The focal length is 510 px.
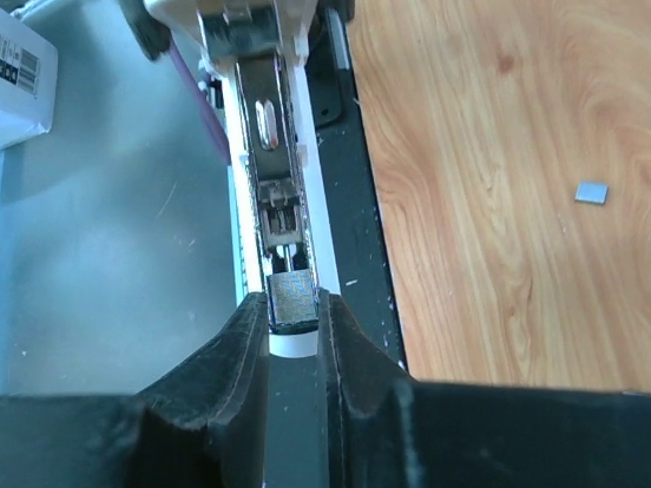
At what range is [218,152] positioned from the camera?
0.47 m

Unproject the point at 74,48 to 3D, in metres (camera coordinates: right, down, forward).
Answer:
(-0.320, -0.250, 0.621)

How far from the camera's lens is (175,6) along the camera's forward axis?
8.0cm

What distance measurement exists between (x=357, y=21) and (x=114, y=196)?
0.979ft

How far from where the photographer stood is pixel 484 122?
0.38 metres

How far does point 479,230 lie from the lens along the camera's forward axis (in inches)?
14.23

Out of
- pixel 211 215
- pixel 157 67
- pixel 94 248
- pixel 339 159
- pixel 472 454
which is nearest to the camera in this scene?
pixel 472 454

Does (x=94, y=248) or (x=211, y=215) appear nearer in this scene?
(x=211, y=215)

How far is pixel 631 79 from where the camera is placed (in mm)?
349

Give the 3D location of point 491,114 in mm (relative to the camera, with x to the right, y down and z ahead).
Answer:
(121, -95, 381)

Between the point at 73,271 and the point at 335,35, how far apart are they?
13.89 inches

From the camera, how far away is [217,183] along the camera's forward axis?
0.47 meters

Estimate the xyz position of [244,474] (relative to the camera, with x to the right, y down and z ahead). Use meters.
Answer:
(-0.012, 0.035, 0.075)

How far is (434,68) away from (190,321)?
0.961 feet

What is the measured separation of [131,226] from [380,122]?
0.27 metres

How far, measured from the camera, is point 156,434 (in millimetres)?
41

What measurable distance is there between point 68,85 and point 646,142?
60.3 centimetres

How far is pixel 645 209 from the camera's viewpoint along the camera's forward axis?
1.065 ft

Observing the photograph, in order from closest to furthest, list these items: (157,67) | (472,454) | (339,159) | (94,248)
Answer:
1. (472,454)
2. (339,159)
3. (94,248)
4. (157,67)

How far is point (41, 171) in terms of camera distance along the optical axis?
58.1cm

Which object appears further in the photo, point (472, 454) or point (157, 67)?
point (157, 67)

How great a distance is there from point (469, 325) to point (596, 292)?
0.256 ft
